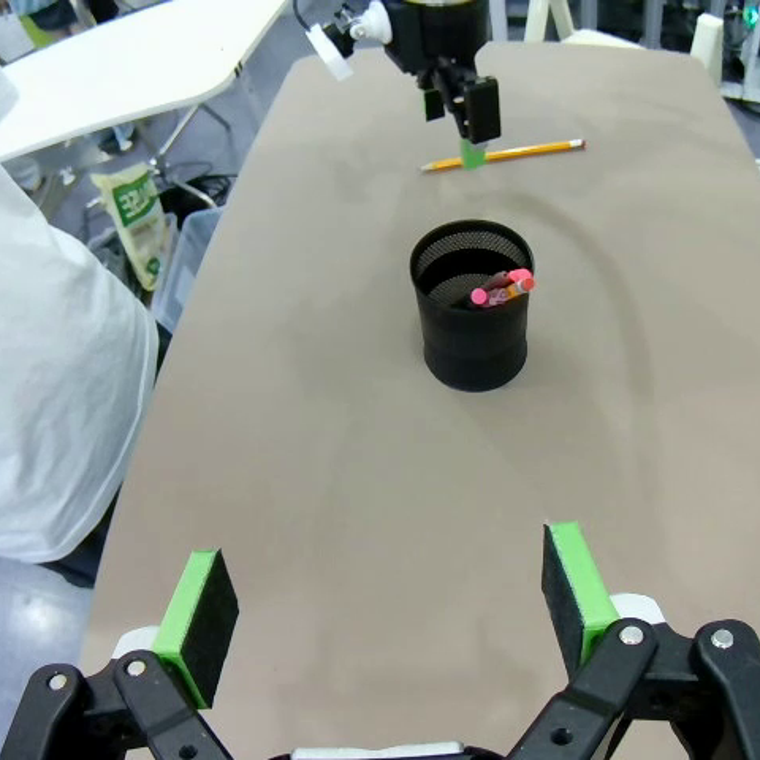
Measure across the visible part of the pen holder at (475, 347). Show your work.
True size ≈ 12.5 cm
Opposite edges: (471, 220), (471, 390)
Apparent size = 390 - 220 = 170 px
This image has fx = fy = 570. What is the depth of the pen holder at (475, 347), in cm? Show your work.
Distance from the camera = focal length × true size / apparent size = 570 × 12.5 / 170 = 41.9 cm
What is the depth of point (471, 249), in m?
0.401
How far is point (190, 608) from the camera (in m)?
0.114
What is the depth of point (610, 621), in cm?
9.7
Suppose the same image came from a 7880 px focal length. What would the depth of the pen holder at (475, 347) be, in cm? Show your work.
Distance from the camera = focal length × true size / apparent size = 7880 × 12.5 / 170 = 579.4 cm
